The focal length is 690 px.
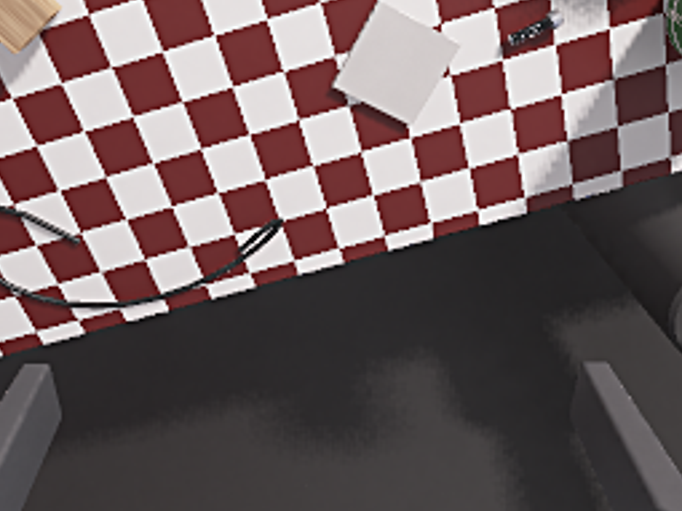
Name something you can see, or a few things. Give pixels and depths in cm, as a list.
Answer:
- tile (397,62): 36.5 cm
- bolt (536,28): 36.0 cm

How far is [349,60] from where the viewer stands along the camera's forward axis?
1.185 feet

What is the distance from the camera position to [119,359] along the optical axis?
2.921 feet

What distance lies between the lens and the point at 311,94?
1.227 ft

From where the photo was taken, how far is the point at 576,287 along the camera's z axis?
2.556 ft

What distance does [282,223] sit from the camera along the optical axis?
1.342ft

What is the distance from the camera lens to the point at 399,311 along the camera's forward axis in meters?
0.824
